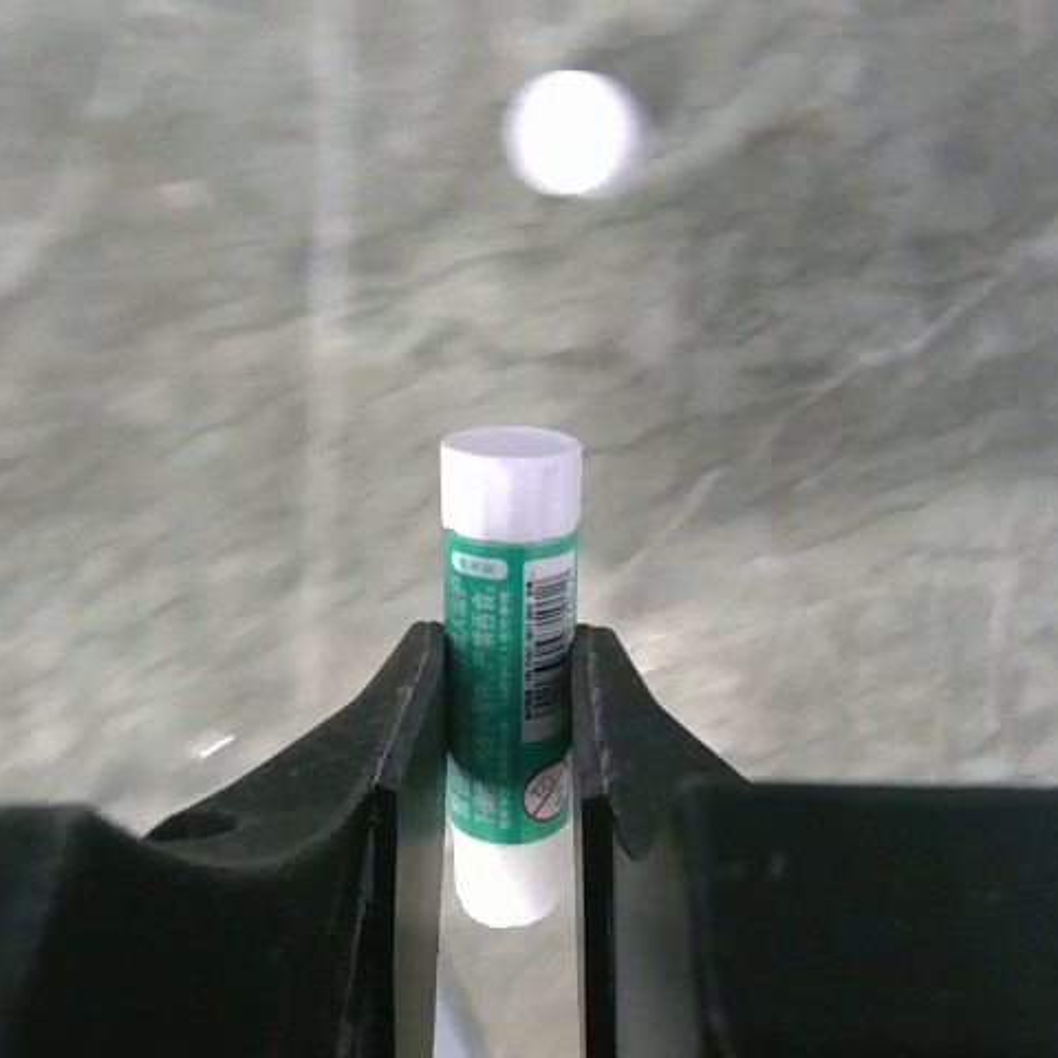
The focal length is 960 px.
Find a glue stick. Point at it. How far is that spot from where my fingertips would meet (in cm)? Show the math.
Where the fingertips would meet: pixel (522, 645), depth ≈ 14.9 cm
Glue stick: pixel (505, 463), depth ≈ 12.6 cm
Ahead = object depth − fingertip depth = 12.6 − 14.9 = -2.3 cm
Right of the fingertips ≈ -0.1 cm
Down from the fingertips ≈ -2.7 cm
Total distance = √(ahead² + right² + down²) = √((-2.3)² + (-0.1)² + (-2.7)²) = 3.5 cm
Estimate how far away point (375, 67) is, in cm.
18.3
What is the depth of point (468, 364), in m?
0.20
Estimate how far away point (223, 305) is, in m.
0.20
